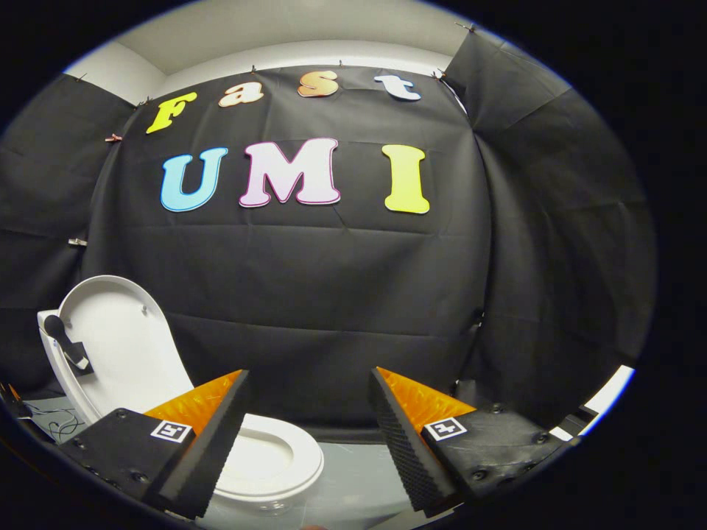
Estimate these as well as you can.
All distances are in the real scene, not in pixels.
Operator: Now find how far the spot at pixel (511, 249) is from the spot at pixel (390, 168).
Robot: Around 53.8 cm.
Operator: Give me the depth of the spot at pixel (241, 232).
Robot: Around 75.1 cm.
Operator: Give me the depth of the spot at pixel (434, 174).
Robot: Around 81.0 cm.
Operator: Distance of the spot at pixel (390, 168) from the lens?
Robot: Around 80.5 cm.
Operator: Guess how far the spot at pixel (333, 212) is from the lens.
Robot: Around 77.3 cm.
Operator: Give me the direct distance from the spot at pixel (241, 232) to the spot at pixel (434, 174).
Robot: Around 73.7 cm.
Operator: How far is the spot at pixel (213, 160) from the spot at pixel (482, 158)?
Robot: Around 111.6 cm.
